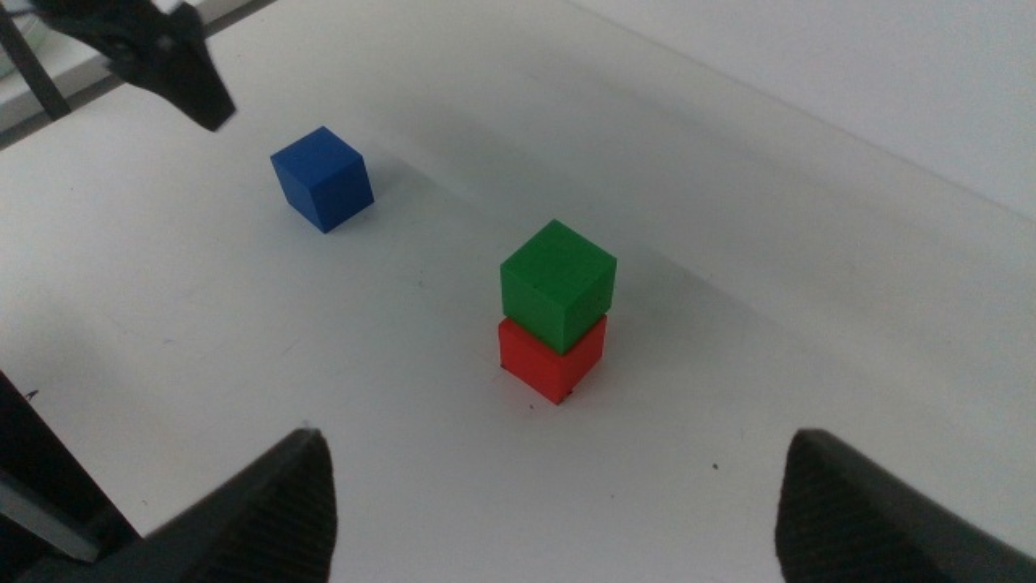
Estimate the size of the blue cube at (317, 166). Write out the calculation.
Real size ≈ 7.0 cm
Endpoints: (301, 138), (347, 219)
Size in pixels = √((347 - 301)² + (219 - 138)²) = 93 px
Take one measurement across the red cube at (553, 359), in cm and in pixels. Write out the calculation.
Real size ≈ 6.5 cm
Endpoints: (501, 361), (599, 359)
Size in pixels = √((599 - 501)² + (361 - 359)²) = 98 px
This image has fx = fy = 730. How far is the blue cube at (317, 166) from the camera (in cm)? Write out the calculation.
Depth = focal length · real size / size in pixels = 730 · 7.0 / 93 = 54.9 cm
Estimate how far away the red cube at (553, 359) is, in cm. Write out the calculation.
Depth = focal length · real size / size in pixels = 730 · 6.5 / 98 = 48.4 cm
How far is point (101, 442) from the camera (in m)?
0.466
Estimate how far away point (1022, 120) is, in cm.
53.0
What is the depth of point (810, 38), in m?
0.598
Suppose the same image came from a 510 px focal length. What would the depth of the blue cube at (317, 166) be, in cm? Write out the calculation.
Depth = focal length · real size / size in pixels = 510 · 7.0 / 93 = 38.4 cm
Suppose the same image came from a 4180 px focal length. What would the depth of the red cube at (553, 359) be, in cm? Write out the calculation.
Depth = focal length · real size / size in pixels = 4180 · 6.5 / 98 = 277.2 cm
